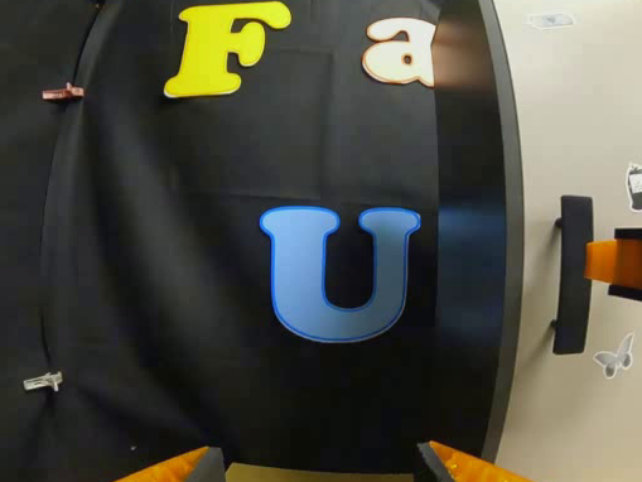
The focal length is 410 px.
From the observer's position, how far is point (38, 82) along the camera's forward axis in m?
0.695

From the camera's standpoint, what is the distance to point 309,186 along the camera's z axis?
82.7cm

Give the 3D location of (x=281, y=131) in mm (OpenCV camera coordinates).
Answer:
(-83, -266, 834)

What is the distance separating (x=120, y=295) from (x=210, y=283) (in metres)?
0.214

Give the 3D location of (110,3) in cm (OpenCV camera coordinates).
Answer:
(-58.8, -77.4, 83.5)

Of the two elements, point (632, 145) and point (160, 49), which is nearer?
point (632, 145)

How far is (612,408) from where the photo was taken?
0.299 meters

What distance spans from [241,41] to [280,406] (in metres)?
0.956

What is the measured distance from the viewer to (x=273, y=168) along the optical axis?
82.8cm

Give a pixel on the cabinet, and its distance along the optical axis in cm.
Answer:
[472, 218], 44.5 cm

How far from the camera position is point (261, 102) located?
0.837 m

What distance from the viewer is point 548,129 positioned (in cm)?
31.9

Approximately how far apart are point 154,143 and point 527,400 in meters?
0.871

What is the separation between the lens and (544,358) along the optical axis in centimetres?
31.1

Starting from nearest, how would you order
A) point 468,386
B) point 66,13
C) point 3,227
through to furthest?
point 468,386 < point 3,227 < point 66,13

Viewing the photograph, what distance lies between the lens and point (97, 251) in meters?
0.800

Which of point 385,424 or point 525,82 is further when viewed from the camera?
point 385,424

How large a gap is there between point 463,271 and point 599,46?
1.161 feet
